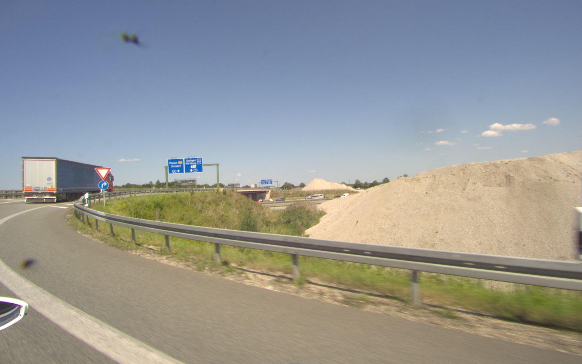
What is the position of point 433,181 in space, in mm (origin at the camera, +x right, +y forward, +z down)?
(14639, 30617, -554)

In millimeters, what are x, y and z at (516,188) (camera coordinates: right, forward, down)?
(19101, 25184, 54)

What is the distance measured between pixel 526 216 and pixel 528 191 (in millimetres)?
3132

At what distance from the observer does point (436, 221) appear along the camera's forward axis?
2579 cm

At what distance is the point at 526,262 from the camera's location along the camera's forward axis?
1970 cm

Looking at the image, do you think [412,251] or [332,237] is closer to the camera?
[412,251]

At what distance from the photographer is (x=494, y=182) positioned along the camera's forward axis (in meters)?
26.8

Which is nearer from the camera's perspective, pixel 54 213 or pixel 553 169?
pixel 54 213

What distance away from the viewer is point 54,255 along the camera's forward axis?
6824 mm

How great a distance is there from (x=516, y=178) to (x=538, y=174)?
173 centimetres

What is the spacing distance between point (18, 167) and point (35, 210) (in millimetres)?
10953

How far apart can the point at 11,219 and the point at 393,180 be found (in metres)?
34.4

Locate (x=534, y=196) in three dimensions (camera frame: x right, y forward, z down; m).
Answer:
(19.56, 23.91, 0.71)

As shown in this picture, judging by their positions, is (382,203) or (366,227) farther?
(382,203)

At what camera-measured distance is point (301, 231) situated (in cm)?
4612

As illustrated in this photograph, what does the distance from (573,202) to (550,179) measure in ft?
11.1

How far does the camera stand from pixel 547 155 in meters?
28.4

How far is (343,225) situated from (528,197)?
16.9 meters

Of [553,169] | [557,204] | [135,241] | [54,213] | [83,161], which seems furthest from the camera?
[83,161]

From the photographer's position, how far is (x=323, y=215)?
2055 inches

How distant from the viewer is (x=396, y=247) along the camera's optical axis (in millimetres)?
25641

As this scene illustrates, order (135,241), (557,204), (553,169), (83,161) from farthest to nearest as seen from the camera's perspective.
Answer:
(83,161) → (553,169) → (557,204) → (135,241)

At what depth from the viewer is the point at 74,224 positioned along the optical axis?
1303 centimetres
